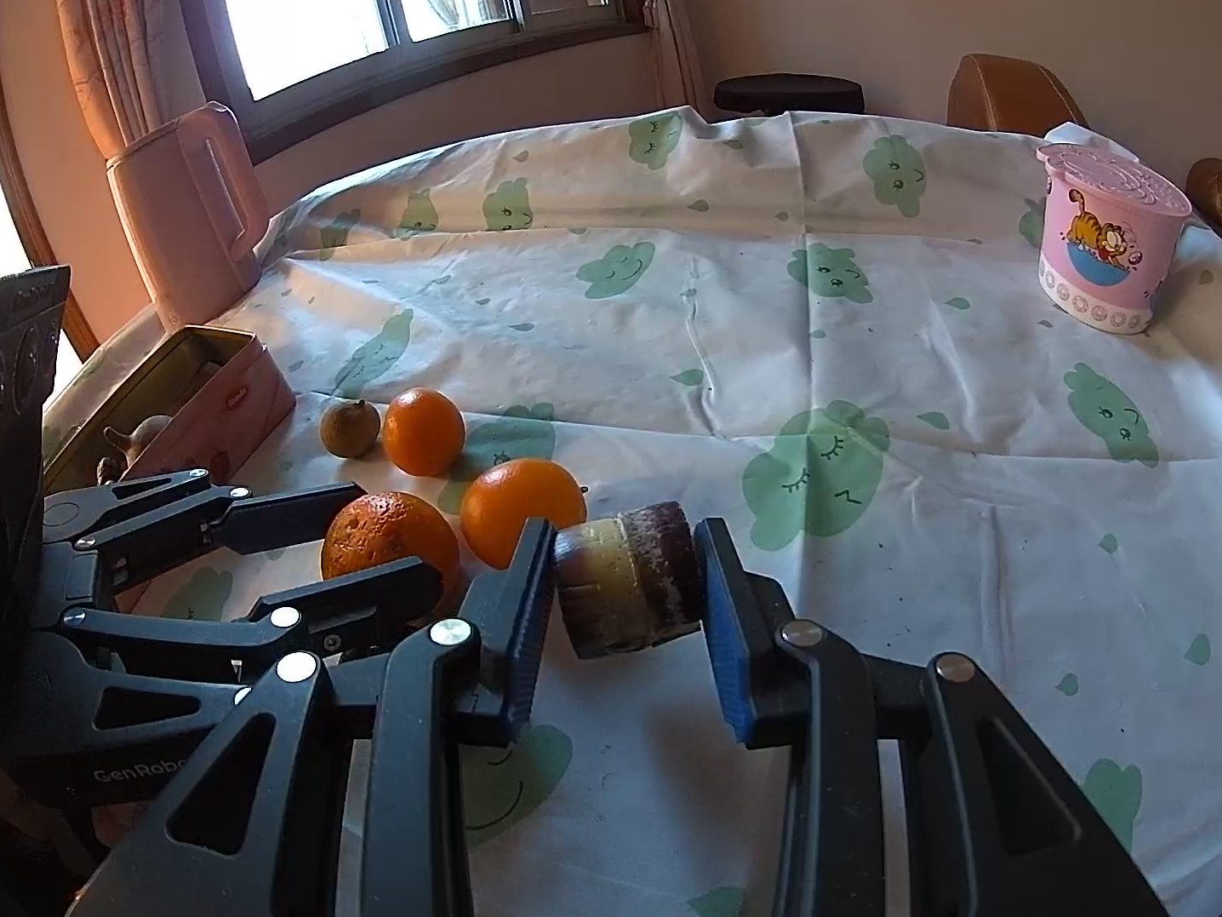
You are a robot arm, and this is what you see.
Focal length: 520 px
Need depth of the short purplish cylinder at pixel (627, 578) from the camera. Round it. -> 10 cm.
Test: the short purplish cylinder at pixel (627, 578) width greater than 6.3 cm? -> No.
